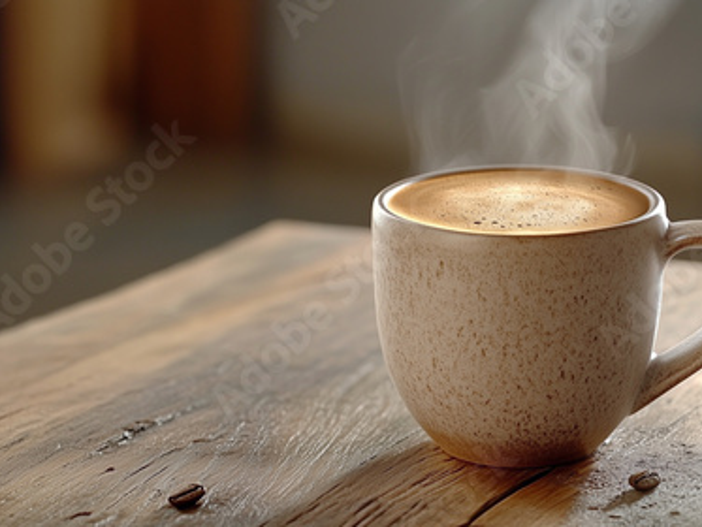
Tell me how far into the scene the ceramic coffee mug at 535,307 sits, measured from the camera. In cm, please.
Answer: ~52.5 cm
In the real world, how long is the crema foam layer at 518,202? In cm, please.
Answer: ~8.4 cm
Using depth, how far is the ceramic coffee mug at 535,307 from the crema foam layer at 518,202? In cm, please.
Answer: ~5.6 cm
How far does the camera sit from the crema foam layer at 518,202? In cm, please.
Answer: ~57.0 cm
